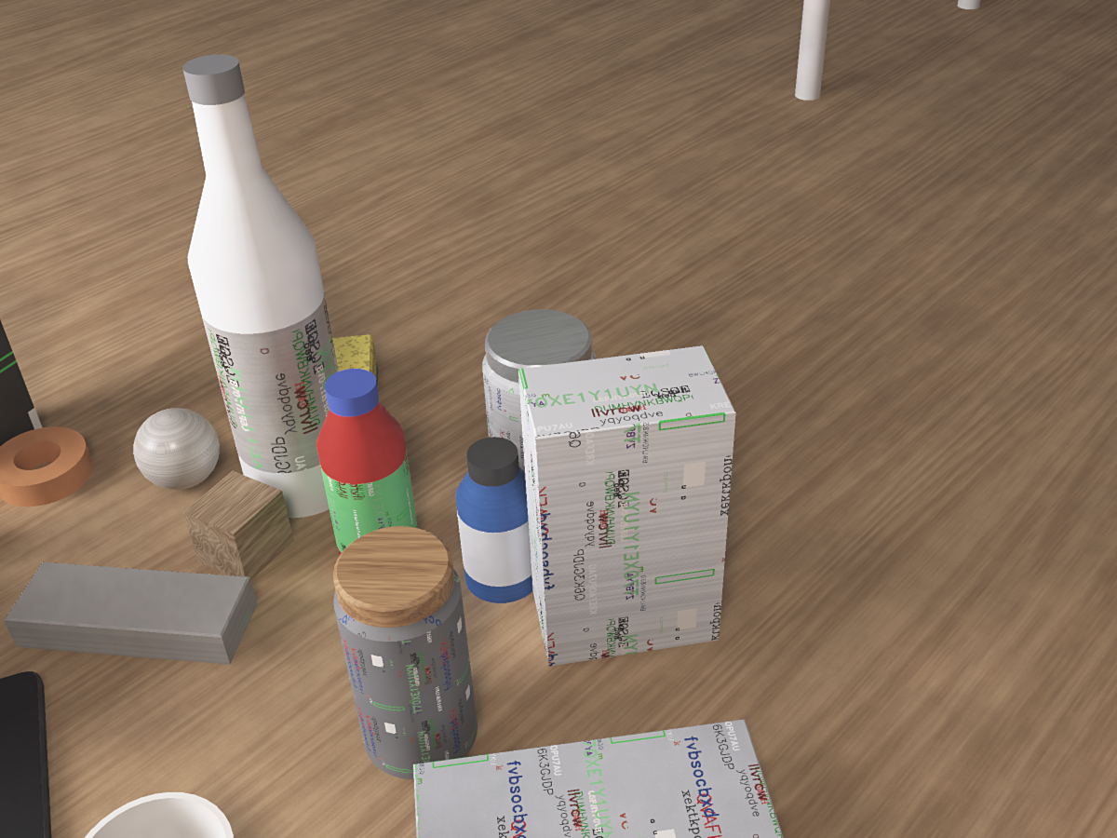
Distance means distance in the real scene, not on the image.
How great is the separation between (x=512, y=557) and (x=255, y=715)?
17.2 centimetres

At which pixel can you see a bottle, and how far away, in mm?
[494, 522], 682 mm

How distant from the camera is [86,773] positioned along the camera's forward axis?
0.635 m

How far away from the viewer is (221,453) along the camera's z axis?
0.850m

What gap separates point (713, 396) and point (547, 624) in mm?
165

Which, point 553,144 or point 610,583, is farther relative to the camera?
point 553,144

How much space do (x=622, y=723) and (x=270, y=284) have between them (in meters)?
0.323

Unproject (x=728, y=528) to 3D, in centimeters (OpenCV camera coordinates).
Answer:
(11.2, 7.2, 77.0)

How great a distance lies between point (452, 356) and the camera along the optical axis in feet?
3.080

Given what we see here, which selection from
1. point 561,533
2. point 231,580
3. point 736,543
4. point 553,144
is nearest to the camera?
point 561,533

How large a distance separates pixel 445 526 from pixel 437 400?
0.142 metres

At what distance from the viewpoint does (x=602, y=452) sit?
1.937ft

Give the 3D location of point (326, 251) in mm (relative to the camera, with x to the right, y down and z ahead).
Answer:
(-215, -155, 1080)

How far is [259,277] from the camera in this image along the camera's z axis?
2.229 ft

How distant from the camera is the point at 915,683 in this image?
26.16 inches

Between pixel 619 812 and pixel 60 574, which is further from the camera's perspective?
pixel 60 574

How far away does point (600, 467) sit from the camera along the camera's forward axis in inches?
23.47

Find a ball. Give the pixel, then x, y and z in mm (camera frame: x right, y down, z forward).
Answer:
[176,449], at (-256, 20, 783)

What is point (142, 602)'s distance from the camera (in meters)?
0.699
